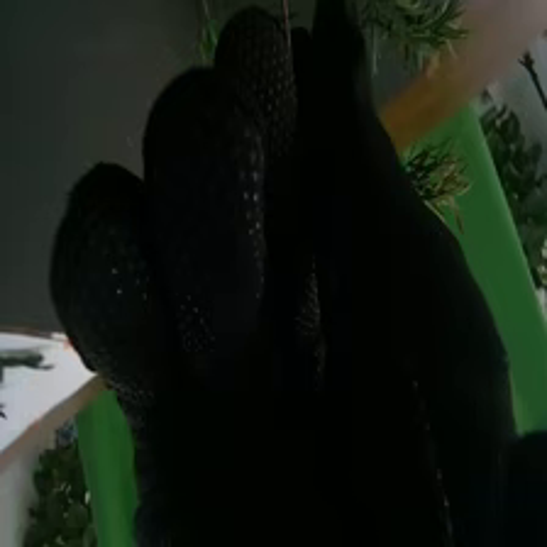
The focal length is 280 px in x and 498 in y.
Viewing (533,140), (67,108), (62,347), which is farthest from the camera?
(533,140)

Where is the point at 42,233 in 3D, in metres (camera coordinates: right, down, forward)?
(-0.156, -0.014, 0.183)

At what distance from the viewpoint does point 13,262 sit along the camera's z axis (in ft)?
0.609

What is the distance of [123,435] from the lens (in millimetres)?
1297

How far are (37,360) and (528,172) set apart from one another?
3.135 meters

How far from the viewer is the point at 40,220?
0.176 metres

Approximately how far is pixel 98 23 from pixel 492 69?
0.489m

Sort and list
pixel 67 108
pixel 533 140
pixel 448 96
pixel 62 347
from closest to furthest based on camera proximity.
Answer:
1. pixel 67 108
2. pixel 62 347
3. pixel 448 96
4. pixel 533 140

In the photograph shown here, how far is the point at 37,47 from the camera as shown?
12.0 cm

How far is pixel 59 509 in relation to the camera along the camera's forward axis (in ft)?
8.183

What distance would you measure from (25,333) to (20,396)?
0.106 metres

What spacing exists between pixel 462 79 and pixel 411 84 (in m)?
0.123

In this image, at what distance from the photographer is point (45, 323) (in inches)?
9.63

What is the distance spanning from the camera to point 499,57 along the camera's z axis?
38.0 centimetres

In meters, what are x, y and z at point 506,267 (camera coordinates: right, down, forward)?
(0.879, -0.009, 1.044)

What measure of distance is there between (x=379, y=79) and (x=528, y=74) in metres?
2.752

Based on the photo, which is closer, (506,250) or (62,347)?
(62,347)

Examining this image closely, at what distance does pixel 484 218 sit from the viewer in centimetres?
107.8

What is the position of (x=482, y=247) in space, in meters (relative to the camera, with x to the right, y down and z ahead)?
(0.802, -0.052, 1.066)

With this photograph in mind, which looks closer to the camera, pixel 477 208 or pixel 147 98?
pixel 147 98

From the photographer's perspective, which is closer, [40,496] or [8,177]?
[8,177]

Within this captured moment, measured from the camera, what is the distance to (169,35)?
14.5 cm
